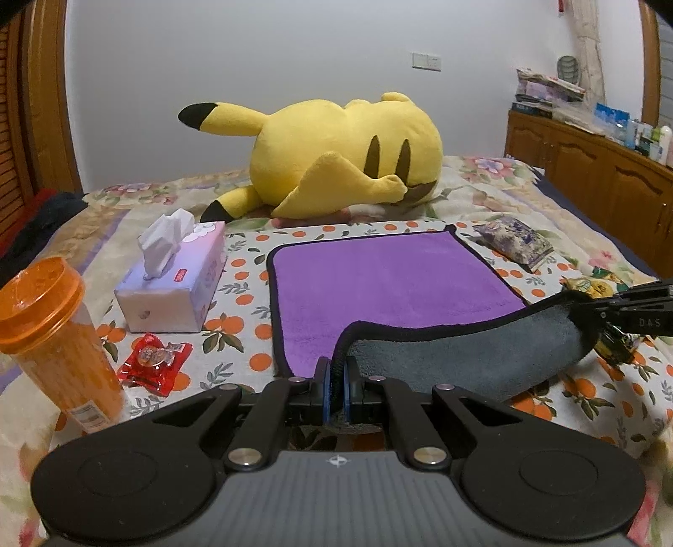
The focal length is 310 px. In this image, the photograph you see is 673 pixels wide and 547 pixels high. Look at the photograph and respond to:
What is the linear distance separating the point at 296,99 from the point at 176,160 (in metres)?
0.698

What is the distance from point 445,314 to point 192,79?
1587 millimetres

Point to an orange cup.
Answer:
[55,341]

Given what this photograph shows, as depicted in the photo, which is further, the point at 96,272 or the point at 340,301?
the point at 96,272

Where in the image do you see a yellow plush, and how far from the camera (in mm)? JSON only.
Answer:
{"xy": [337, 156], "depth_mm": 444}

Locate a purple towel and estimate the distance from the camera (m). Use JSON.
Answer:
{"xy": [391, 282], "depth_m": 0.367}

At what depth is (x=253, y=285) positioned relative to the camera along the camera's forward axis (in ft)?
1.189

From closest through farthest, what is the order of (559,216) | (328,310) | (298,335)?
(298,335) < (328,310) < (559,216)

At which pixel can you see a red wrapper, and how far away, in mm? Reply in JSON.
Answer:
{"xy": [154, 362], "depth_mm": 240}

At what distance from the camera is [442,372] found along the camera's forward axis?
183mm

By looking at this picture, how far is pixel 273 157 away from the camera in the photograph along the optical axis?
49.9 cm

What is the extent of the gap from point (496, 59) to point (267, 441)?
2.088 meters

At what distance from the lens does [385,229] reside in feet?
1.637

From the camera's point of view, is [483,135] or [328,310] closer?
[328,310]

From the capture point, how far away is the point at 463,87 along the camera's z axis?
140.1 centimetres

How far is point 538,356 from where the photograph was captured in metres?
0.211

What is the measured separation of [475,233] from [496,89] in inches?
62.85

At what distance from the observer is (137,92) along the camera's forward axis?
109.9 centimetres

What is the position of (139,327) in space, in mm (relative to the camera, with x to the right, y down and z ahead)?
(-211, 38, 280)

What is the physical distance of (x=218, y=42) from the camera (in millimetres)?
1067

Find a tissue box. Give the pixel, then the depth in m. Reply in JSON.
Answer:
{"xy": [173, 282], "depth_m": 0.267}

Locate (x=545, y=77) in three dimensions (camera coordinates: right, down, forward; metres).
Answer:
(1.135, -1.174, 1.133)
